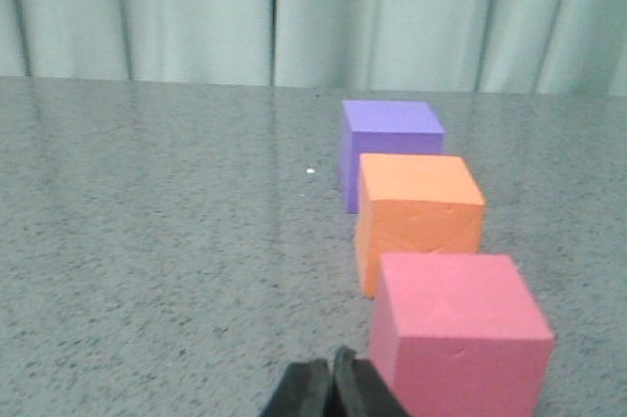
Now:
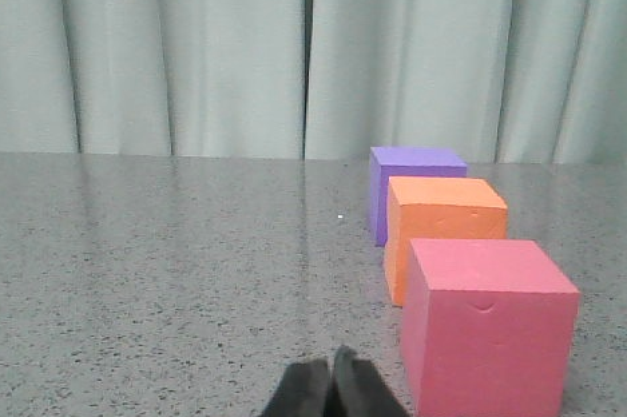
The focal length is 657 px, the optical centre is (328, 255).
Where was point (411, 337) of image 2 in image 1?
[379, 359]
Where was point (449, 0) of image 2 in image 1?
out of view
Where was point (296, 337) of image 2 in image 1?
[261, 340]
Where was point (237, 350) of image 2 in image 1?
[200, 359]
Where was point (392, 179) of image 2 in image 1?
[364, 158]
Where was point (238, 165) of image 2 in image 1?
[202, 94]
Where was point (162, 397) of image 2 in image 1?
out of view
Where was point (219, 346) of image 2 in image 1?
[181, 354]
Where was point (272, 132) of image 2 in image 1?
[238, 57]
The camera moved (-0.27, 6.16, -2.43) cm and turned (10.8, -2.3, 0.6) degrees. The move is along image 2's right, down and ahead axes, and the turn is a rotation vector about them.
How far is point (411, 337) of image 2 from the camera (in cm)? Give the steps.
Same point in image 1: (379, 359)
Lens distortion: small
Without the rotation = (379, 359) rotated by (-10.8, 2.3, -0.6) degrees = (411, 491)
Disparity in y = 491 - 337 = 154 px
Pixels from centre = 491 - 255 = 236 px
Depth = (focal length * move down - pixels from centre * move ahead) / disparity = (657 * 6.16 - 236 * (-2.43)) / 154 = (4047.12 - (-573.48)) / 154 = 4620.6 / 154 = 30.0 cm
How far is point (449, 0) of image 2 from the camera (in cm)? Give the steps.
Same point in image 1: out of view, so can't triangulate
Depth ~ 66.0 cm
